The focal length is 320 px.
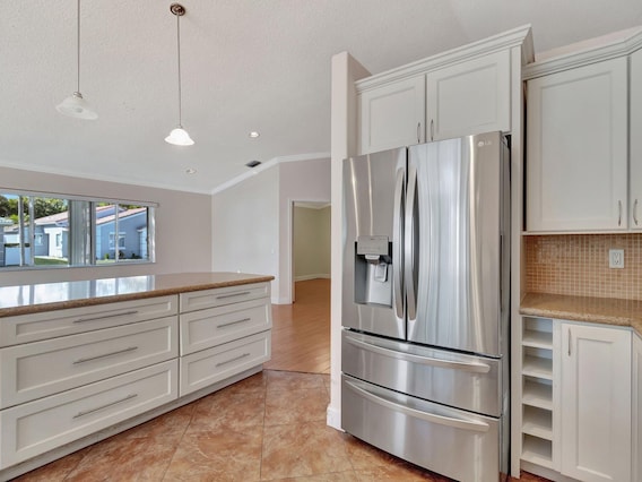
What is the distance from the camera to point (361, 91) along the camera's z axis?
216 centimetres

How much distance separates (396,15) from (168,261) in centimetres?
663

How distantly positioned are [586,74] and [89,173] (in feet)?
23.4

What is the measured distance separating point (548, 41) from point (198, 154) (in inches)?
203

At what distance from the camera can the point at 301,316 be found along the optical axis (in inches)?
211

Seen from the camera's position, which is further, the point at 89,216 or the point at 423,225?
the point at 89,216

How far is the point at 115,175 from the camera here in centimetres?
627

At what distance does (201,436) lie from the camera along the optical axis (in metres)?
2.05

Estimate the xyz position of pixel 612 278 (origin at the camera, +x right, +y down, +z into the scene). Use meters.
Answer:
(1.73, 0.22, 1.80)

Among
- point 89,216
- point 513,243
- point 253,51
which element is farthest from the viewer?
point 89,216

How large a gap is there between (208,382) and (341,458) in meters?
1.20

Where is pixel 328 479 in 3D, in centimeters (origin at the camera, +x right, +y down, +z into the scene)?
(4, 124, 165)

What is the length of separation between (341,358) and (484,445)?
2.81 ft

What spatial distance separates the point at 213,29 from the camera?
2715 millimetres

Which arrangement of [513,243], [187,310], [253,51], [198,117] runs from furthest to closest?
1. [198,117]
2. [253,51]
3. [187,310]
4. [513,243]

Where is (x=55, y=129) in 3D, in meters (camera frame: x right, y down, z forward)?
(-3.45, -1.45, 4.30)

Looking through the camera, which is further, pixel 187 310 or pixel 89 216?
pixel 89 216

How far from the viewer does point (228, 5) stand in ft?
7.97

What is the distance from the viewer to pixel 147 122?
4.35 metres

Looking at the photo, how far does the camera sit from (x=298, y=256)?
10.2 metres

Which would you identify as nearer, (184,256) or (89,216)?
(89,216)

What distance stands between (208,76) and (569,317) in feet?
12.2

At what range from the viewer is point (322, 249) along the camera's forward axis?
11187 millimetres
